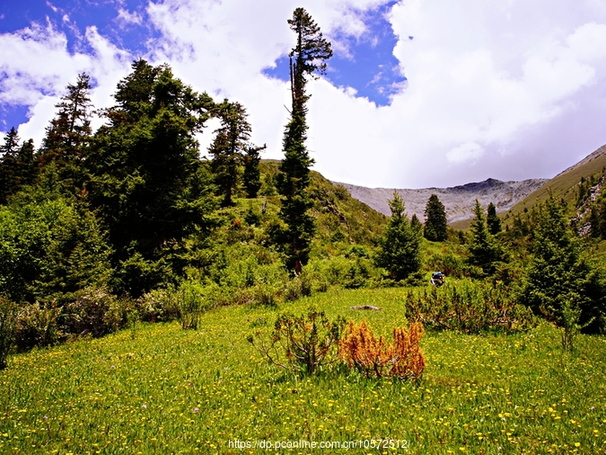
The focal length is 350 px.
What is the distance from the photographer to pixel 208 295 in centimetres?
1943

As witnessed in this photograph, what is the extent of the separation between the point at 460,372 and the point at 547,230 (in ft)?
31.0

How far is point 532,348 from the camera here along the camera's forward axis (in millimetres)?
9543

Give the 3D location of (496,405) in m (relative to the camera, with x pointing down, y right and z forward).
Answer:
(3.11, 3.39, 6.08)

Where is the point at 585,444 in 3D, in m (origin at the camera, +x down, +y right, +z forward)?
(2.96, 3.86, 4.69)

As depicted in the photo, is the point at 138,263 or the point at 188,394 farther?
the point at 138,263

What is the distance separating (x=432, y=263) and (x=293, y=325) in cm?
2776

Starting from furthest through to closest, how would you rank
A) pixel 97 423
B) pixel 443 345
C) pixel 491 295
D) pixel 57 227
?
pixel 57 227 → pixel 491 295 → pixel 443 345 → pixel 97 423

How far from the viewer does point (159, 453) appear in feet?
16.4

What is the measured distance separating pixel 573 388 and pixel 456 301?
18.5 ft

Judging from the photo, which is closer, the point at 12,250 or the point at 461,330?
the point at 461,330

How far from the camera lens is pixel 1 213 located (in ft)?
81.9

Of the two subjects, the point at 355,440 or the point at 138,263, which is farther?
the point at 138,263

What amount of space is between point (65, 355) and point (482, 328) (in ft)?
44.8

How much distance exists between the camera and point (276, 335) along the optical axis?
8542mm

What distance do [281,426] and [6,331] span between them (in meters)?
9.65

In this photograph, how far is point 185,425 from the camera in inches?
230

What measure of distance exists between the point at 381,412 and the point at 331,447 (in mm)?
1378

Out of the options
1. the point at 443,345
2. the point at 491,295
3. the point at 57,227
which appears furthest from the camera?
the point at 57,227

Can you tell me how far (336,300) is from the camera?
18.7m

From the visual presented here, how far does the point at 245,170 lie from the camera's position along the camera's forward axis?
4721cm

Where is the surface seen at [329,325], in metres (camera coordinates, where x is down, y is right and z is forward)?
(2.28, 0.64, 8.17)

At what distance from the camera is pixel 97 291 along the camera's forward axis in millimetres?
15399
